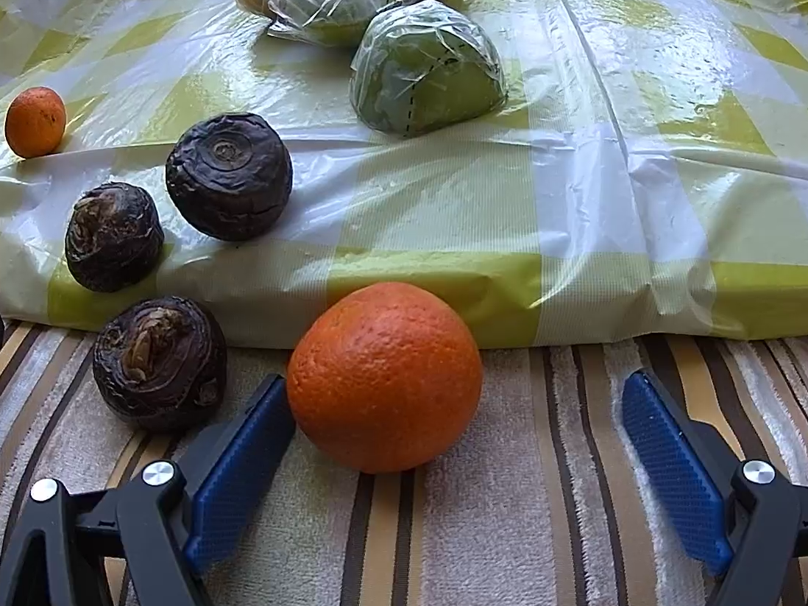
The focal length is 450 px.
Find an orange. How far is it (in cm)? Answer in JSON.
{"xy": [385, 375], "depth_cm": 8.4}
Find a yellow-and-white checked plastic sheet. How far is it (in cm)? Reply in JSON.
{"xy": [725, 142], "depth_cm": 16.0}
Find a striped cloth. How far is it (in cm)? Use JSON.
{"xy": [516, 581], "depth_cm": 7.4}
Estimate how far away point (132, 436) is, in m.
0.09
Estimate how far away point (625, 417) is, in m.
0.10
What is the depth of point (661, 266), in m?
0.12
